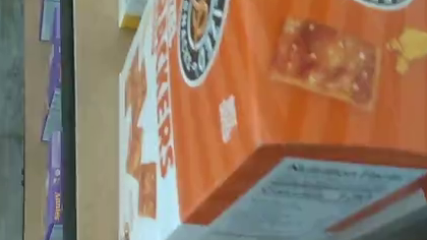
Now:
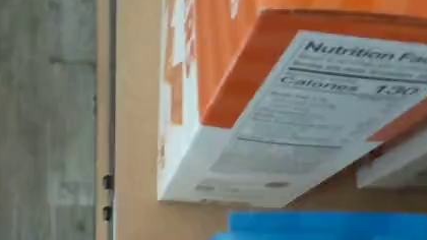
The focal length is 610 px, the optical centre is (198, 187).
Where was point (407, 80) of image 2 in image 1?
[363, 190]
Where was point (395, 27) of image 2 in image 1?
[361, 155]
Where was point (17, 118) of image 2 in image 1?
out of view
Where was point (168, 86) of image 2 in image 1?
[134, 180]
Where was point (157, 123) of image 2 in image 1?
[117, 210]
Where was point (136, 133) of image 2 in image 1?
[98, 220]
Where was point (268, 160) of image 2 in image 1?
out of view
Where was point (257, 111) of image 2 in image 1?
[236, 212]
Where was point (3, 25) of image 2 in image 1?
out of view
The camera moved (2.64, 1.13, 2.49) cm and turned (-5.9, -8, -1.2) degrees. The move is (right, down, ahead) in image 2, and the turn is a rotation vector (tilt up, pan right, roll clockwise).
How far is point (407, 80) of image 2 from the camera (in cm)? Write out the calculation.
Match in image 1: (363, 190)
Lens distortion: small
With the camera's turn undone = (363, 190) rotated by (5.9, 8, 1.2) degrees = (460, 130)
Disparity in x = 460 - 407 = 53 px
Pixels from centre = 460 - 198 = 262 px
Depth = (focal length · move right - pixels from centre · move ahead) / disparity = (610 · 2.64 - 262 · 2.49) / 53 = (1610.4 - 652.38) / 53 = 958.02 / 53 = 18.1 cm
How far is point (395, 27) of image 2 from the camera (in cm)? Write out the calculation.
Match in image 1: (361, 155)
Lens distortion: small
With the camera's turn undone = (361, 155) rotated by (5.9, 8, 1.2) degrees = (460, 93)
Disparity in y = 93 - 27 = 66 px
Pixels from centre = 93 - 187 = -94 px
Depth = (focal length · move down - pixels from centre · move ahead) / disparity = (610 · 1.13 - (-94) · 2.49) / 66 = (689.3 - (-234.06)) / 66 = 923.36 / 66 = 14.0 cm
